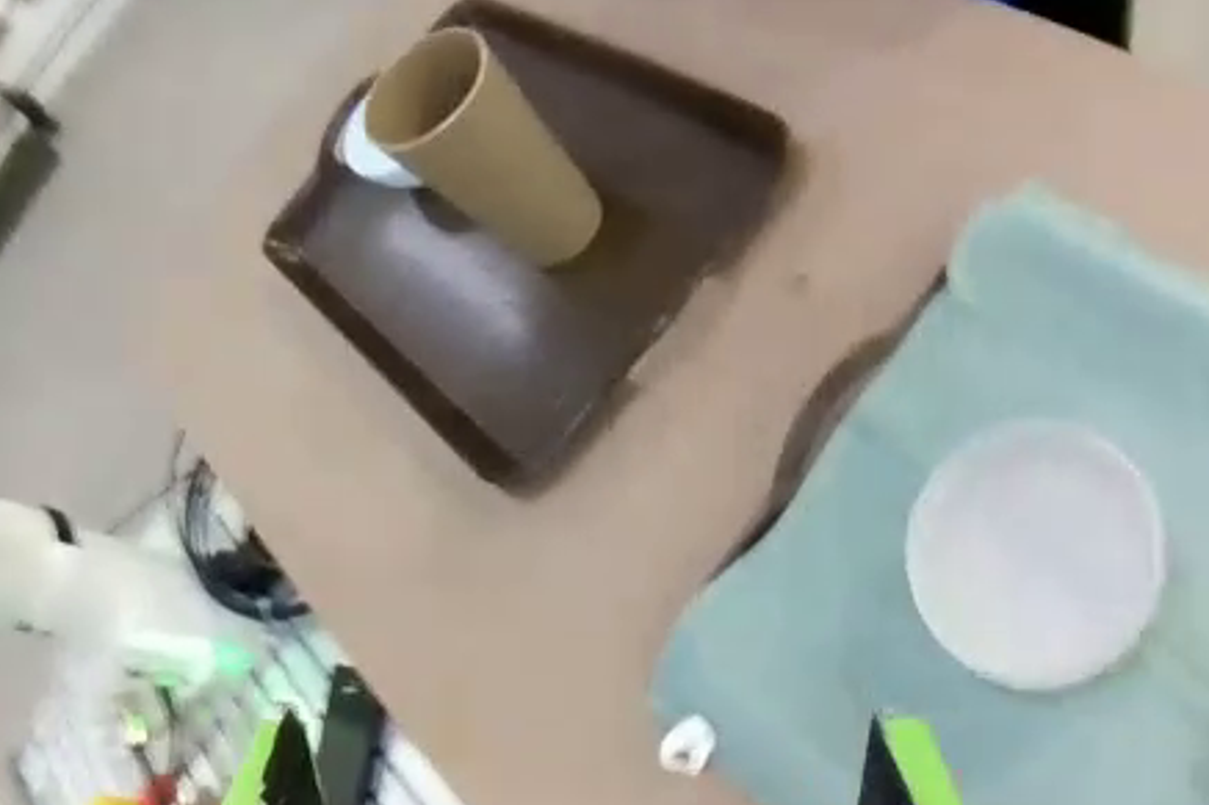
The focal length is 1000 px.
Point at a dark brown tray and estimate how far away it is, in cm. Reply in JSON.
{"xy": [504, 349], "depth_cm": 65.5}
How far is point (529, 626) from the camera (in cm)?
58.0
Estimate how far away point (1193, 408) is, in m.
0.420
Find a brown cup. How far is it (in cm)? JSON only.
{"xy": [463, 128], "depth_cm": 52.0}
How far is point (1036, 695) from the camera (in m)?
0.424
